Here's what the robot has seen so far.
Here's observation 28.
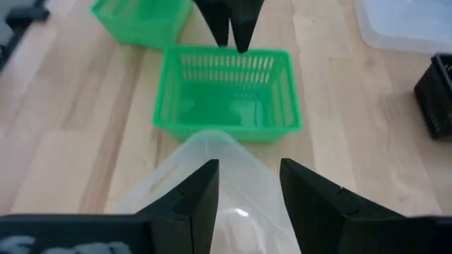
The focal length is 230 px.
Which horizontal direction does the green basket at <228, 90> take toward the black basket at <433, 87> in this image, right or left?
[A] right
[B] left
A
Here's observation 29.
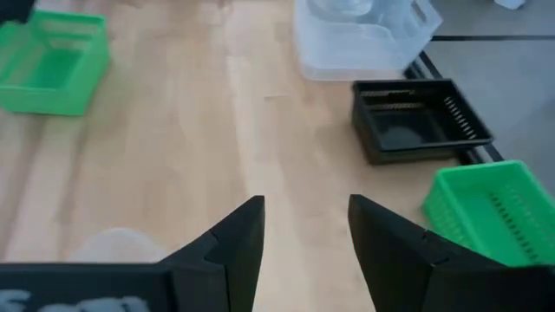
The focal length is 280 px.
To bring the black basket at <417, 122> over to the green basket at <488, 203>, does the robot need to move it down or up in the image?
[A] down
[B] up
A
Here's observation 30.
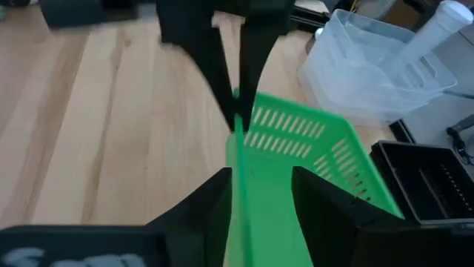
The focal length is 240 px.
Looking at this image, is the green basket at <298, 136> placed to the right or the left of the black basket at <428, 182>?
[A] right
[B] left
B
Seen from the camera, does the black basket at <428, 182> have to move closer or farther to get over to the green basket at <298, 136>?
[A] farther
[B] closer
B
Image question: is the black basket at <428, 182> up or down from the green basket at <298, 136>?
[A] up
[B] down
B
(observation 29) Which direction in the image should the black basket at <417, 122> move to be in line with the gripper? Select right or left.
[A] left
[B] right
A
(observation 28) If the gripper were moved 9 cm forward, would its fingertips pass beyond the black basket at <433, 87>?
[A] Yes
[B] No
B
